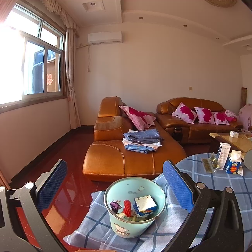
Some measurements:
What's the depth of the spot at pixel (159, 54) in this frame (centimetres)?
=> 247
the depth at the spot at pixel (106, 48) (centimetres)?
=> 243
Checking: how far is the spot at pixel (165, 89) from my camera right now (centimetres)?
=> 270
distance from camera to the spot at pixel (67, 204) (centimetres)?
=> 82
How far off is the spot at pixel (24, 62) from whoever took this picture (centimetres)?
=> 101
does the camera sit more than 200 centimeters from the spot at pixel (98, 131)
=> no
